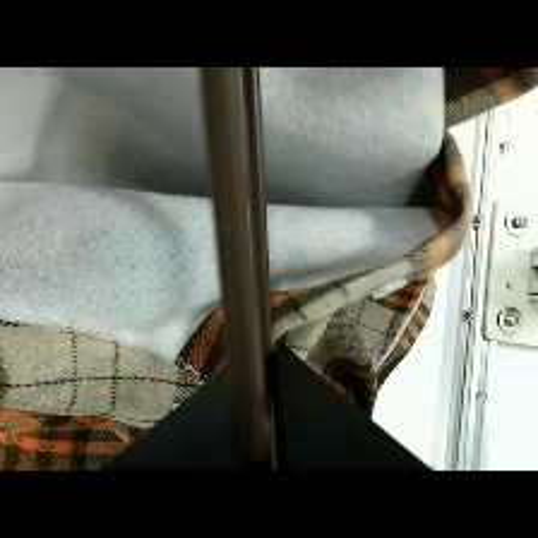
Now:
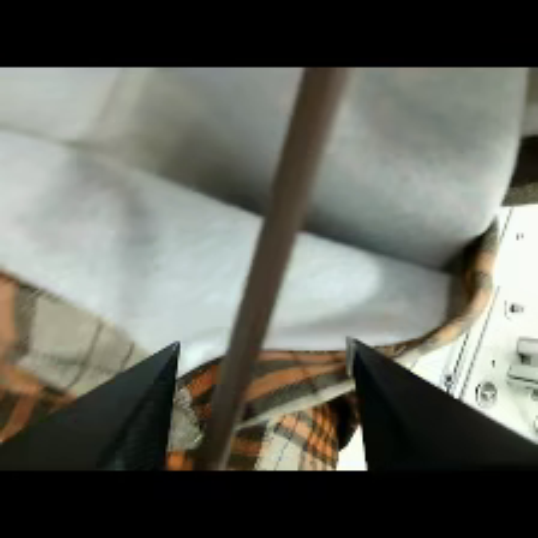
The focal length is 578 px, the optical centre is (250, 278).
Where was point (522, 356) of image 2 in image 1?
[537, 270]
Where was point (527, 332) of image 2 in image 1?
[535, 244]
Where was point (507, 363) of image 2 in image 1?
[525, 282]
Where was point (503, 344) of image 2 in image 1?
[514, 263]
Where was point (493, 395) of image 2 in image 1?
[517, 318]
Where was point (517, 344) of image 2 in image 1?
[530, 259]
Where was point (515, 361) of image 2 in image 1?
[532, 277]
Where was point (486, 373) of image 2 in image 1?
[504, 298]
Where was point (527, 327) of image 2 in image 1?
[534, 239]
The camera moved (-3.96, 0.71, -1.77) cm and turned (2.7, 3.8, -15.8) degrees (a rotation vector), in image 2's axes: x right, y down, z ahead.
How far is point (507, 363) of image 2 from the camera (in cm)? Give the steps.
Same point in image 1: (525, 282)
Lens distortion: small
Corrected for the turn = (525, 282) rotated by (-2.7, -3.8, 15.8) degrees = (466, 376)
Disparity in x = 466 - 507 = -41 px
Pixels from centre = 466 - 250 = 216 px
Depth = (focal length · move right - pixels from centre · move ahead) / disparity = (578 · (-3.96) - 216 · (-1.77)) / (-41) = (-2288.88 - (-382.32)) / (-41) = -1906.56 / (-41) = 46.5 cm
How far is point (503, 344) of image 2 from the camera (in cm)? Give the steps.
Same point in image 1: (514, 263)
Lens distortion: small
Corrected for the turn = (514, 263) rotated by (-2.7, -3.8, 15.8) degrees = (461, 355)
Disparity in x = 461 - 503 = -42 px
Pixels from centre = 461 - 250 = 211 px
Depth = (focal length · move right - pixels from centre · move ahead) / disparity = (578 · (-3.96) - 211 · (-1.77)) / (-42) = (-2288.88 - (-373.47)) / (-42) = -1915.41 / (-42) = 45.6 cm
